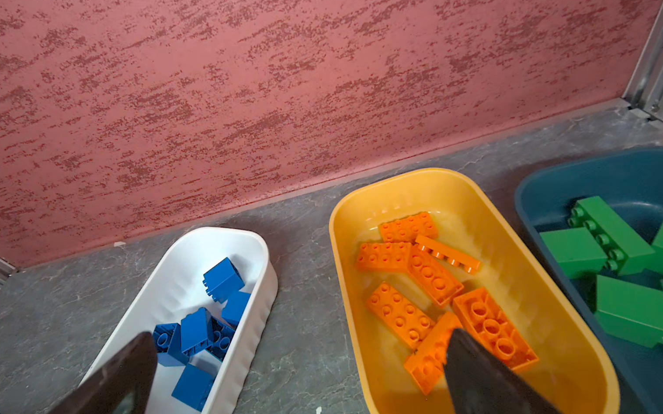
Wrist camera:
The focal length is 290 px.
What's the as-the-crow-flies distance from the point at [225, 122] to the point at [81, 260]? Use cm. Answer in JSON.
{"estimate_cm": 41.1}
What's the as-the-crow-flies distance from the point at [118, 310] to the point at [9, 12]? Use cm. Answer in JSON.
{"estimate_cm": 38.9}
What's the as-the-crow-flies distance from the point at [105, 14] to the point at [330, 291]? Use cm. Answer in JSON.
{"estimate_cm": 40.3}
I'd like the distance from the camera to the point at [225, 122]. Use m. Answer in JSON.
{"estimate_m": 0.411}
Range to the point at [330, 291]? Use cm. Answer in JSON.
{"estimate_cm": 37.2}
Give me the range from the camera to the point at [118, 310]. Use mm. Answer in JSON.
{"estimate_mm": 430}
